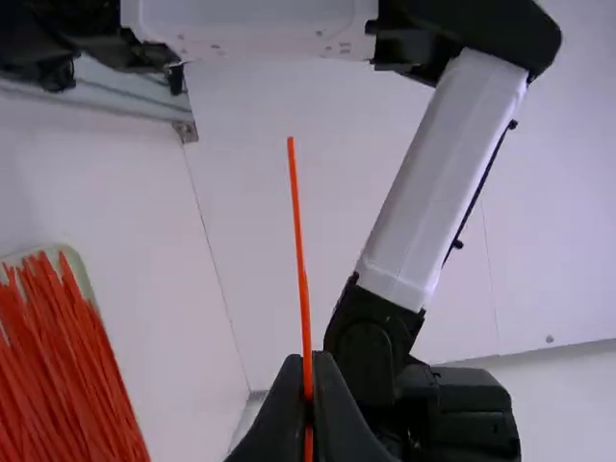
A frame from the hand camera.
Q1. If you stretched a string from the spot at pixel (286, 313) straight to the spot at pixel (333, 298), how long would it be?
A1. Approx. 116 millimeters.

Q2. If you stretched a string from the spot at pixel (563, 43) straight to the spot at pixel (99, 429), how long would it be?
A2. Approx. 983 millimeters.

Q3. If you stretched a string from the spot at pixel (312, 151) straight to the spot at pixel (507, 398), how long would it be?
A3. Approx. 620 millimeters.

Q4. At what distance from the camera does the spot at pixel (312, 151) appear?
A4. Approx. 793 millimeters.

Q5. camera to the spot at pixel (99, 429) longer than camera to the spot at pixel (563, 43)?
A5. No.

